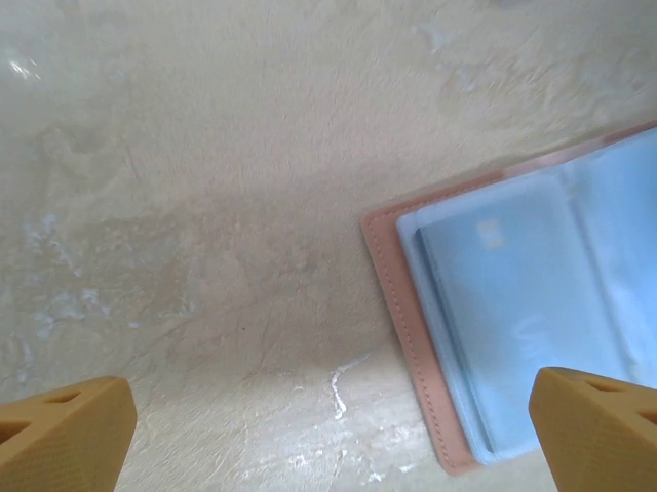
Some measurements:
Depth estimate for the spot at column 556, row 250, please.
~0.150 metres.
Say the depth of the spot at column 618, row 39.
~0.162 metres.
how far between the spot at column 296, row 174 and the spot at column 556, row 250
~0.103 metres.
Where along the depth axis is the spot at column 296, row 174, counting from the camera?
~0.157 metres.
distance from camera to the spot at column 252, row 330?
~0.154 metres.
